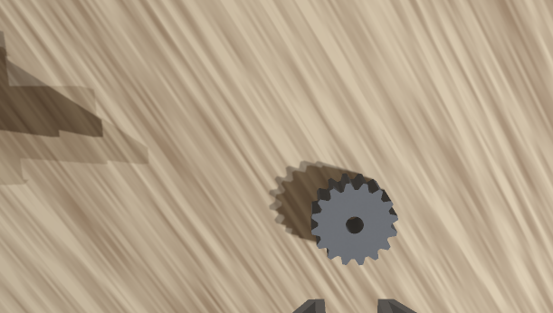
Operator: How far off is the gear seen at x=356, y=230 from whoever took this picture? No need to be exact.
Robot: Roughly 18 cm
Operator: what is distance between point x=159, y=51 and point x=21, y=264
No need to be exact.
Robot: Roughly 11 cm
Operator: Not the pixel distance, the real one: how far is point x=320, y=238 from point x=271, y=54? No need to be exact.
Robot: Roughly 7 cm
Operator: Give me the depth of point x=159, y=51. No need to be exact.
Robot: Roughly 18 cm
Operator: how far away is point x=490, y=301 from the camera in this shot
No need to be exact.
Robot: Roughly 19 cm
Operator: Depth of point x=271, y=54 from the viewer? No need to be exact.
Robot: Roughly 18 cm
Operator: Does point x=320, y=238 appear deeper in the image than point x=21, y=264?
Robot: No
